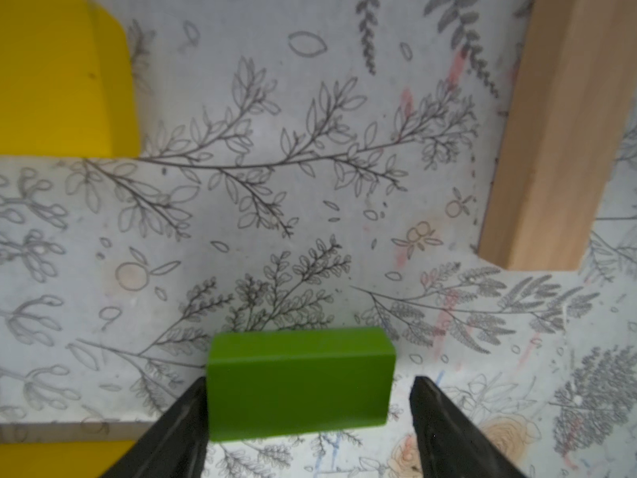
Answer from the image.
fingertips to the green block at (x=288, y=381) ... 0.016 m
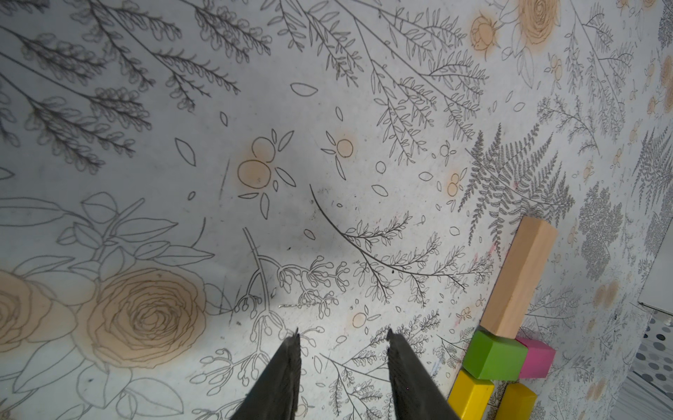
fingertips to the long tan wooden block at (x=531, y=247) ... 0.163 m
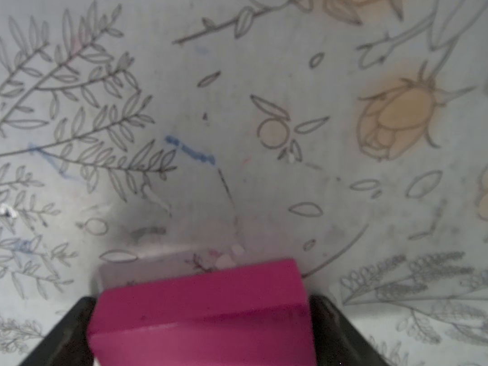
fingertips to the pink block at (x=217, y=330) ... 0.013 m
